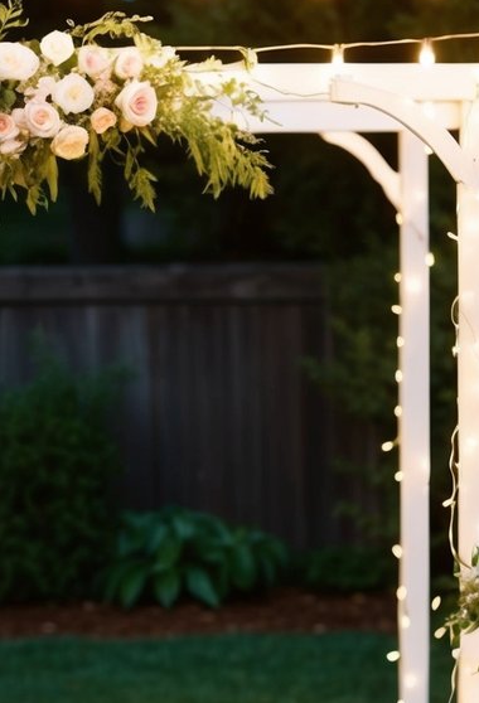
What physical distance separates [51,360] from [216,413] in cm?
114

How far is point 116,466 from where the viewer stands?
10016 millimetres

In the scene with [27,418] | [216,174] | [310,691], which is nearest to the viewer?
[216,174]

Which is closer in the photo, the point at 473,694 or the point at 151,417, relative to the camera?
the point at 473,694

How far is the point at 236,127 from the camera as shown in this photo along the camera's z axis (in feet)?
16.0

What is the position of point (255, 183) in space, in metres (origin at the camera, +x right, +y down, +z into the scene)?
(0.04, -0.45, 4.70)

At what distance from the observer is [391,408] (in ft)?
31.5

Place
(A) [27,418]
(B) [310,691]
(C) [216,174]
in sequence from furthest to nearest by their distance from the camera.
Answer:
(A) [27,418]
(B) [310,691]
(C) [216,174]

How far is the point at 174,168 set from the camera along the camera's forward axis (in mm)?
11995

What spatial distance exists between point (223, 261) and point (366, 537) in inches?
126

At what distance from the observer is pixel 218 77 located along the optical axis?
481 cm

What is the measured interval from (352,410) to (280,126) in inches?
177

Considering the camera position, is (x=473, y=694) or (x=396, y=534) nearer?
(x=473, y=694)

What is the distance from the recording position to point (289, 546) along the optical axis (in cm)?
1069

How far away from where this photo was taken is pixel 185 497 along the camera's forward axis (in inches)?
417

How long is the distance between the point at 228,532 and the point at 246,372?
3.29ft

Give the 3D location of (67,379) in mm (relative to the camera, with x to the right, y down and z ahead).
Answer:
(-992, 163, 9965)

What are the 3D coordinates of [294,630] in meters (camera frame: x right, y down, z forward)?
(0.31, 1.55, 9.51)

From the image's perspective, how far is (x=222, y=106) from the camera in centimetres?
503

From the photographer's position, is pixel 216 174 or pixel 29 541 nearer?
pixel 216 174

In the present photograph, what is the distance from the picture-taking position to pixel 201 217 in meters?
12.8

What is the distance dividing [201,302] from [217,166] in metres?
5.86

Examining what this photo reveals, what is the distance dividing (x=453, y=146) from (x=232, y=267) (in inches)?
216
